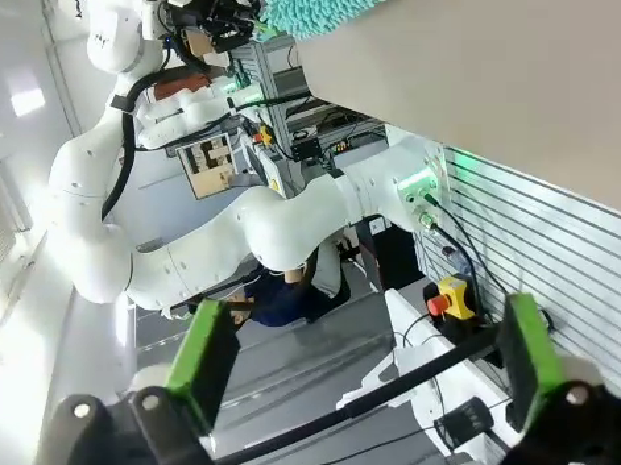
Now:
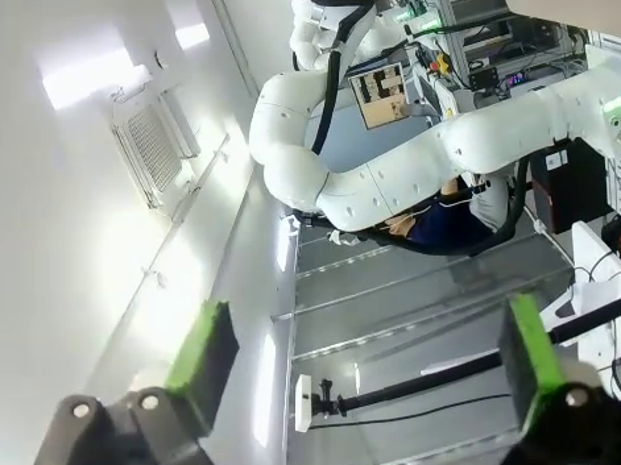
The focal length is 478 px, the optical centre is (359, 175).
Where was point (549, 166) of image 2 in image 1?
[373, 231]
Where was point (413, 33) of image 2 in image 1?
[236, 106]
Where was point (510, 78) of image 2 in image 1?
[334, 146]
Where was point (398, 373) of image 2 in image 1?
[250, 441]
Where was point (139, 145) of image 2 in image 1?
out of view
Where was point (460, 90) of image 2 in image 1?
[283, 160]
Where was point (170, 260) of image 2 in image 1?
[9, 338]
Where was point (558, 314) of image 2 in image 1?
[381, 377]
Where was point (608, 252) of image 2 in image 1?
[419, 318]
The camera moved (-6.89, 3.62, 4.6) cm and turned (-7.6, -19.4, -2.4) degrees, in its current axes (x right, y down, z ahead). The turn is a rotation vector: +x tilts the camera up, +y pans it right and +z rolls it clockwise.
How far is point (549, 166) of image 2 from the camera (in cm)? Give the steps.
Match in image 1: (373, 231)
Lens distortion: too large to triangulate
Depth by eye ≈ 239.3 cm
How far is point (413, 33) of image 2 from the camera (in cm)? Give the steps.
Match in image 1: (236, 106)
Lens distortion: small
Without the rotation = (236, 106) rotated by (7.6, 19.4, 2.4) degrees = (404, 40)
Disparity in x = 404 - 413 = -9 px, too small to triangulate
Depth by eye ≈ 255.3 cm
